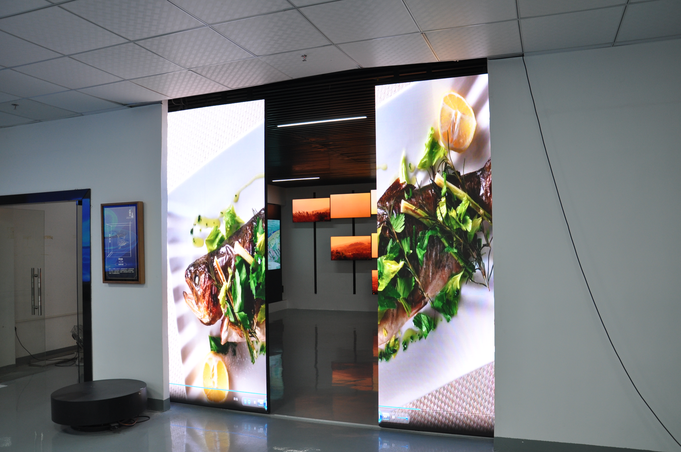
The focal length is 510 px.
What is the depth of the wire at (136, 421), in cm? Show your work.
Endpoints: (119, 425), (149, 416)
Actual span: about 27.7 cm
Span in pixels = sqrt((149 - 119)^2 + (425 - 416)^2) = 31 px
Depth = focal length * actual span / span in pixels = 510 * 27.7 / 31 = 455.7 cm
